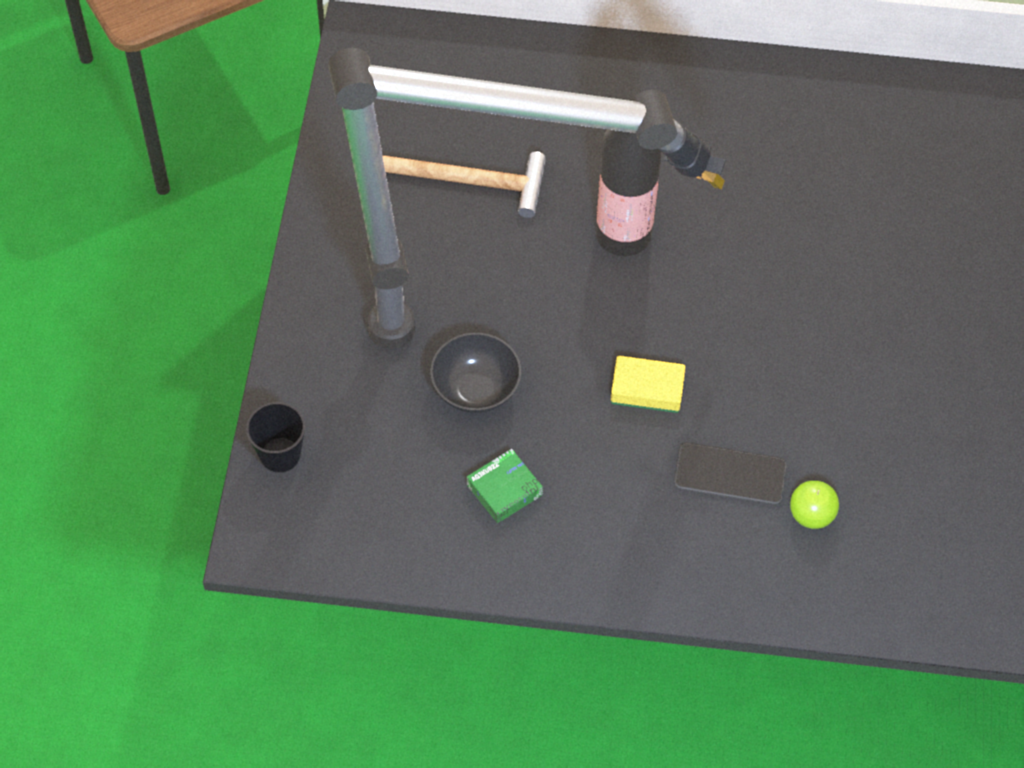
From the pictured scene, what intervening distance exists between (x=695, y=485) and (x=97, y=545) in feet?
4.010

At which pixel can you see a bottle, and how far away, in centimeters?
(626, 194), 307.8 centimeters

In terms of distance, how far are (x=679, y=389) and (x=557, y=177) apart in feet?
1.473

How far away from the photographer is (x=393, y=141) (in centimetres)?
332.6

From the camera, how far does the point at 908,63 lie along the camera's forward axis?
11.232ft

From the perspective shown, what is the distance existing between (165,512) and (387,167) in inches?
33.09

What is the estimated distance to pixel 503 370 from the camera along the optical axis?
10.132ft

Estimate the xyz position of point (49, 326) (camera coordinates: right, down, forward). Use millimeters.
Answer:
(-877, -109, 3918)

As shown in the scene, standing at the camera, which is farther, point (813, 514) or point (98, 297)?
point (98, 297)

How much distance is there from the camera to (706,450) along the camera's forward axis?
9.940ft

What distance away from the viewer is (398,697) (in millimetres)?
3539

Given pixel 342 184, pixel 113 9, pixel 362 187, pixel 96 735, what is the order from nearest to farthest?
pixel 362 187 → pixel 342 184 → pixel 96 735 → pixel 113 9

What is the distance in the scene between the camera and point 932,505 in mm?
2997

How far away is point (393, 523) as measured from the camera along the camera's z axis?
2971 millimetres

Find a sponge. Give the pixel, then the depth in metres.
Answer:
(648, 384), 3.058 metres

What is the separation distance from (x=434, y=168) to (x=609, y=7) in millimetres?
425

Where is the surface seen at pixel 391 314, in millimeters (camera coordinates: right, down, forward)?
(-179, -103, 3064)

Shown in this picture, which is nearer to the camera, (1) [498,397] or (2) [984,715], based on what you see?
(1) [498,397]

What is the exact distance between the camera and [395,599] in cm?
290.9
